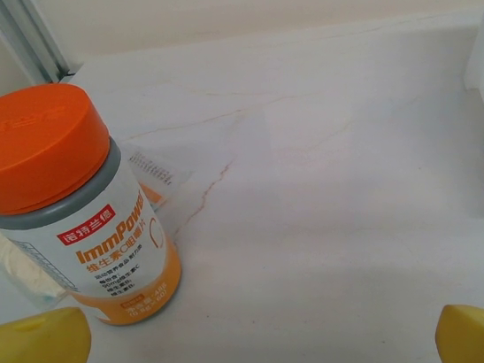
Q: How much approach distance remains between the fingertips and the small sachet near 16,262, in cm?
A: 10.2cm
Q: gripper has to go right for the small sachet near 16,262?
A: No
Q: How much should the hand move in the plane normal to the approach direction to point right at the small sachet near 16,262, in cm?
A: Left 14.9cm, down 5.7cm
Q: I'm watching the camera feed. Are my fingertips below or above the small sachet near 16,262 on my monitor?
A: Below
